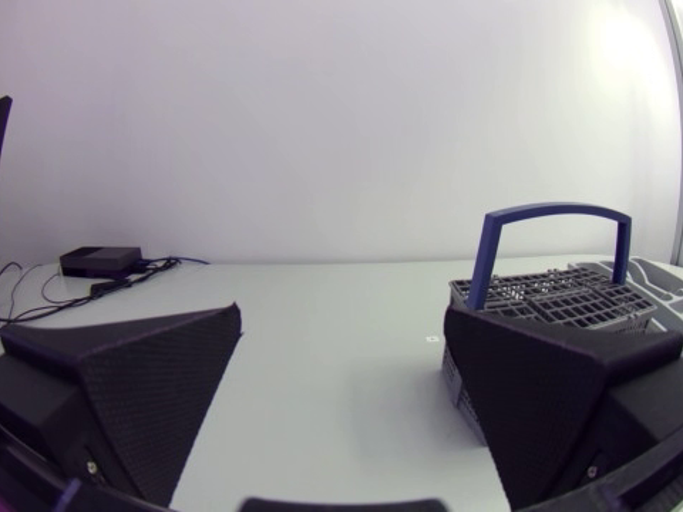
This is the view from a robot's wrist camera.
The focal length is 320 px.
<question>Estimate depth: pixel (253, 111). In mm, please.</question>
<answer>about 690 millimetres</answer>
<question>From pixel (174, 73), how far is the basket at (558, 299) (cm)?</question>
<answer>about 90.0 centimetres</answer>
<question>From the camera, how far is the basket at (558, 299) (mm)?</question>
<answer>about 260 millimetres</answer>
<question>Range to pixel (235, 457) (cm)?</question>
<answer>about 24.3 centimetres</answer>
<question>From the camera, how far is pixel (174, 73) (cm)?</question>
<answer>about 64.4 centimetres</answer>
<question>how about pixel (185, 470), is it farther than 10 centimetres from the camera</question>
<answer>yes</answer>
